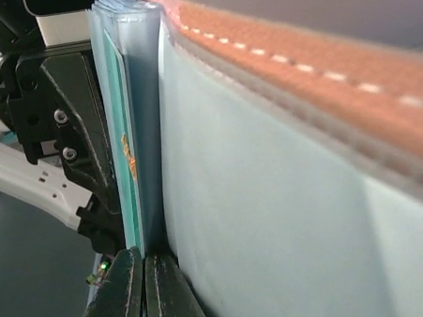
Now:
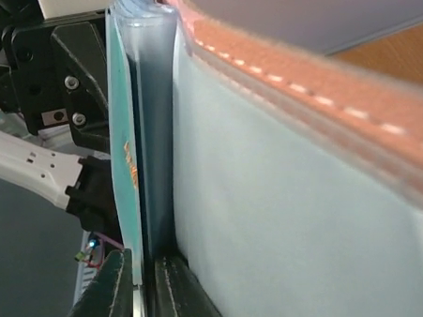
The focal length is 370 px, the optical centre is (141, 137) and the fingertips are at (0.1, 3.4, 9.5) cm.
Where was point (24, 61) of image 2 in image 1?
[28, 90]
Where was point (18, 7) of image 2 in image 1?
[25, 31]
